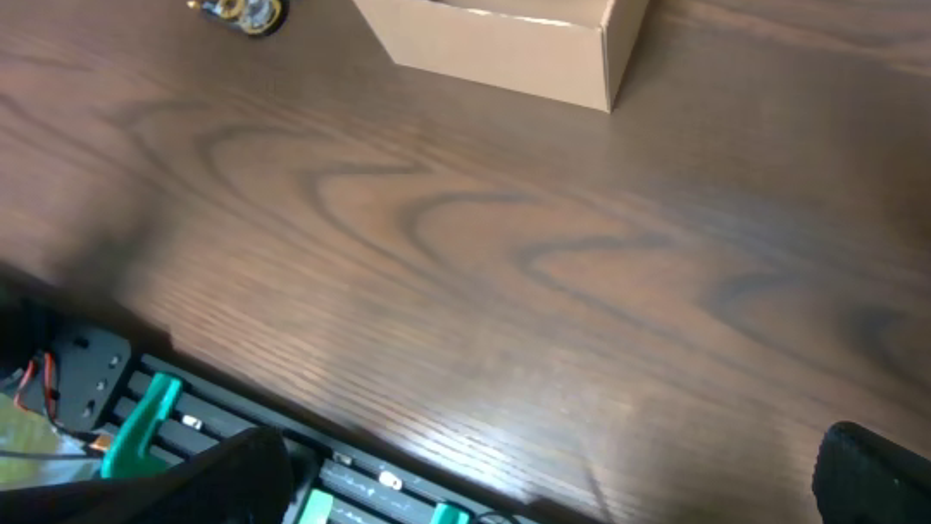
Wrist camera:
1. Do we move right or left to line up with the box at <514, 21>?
left
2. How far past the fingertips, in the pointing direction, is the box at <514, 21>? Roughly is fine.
12 inches
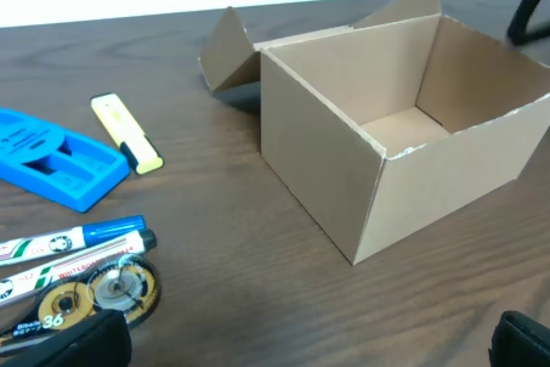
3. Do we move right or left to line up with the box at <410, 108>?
right
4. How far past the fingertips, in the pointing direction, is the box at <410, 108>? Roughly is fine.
14 inches
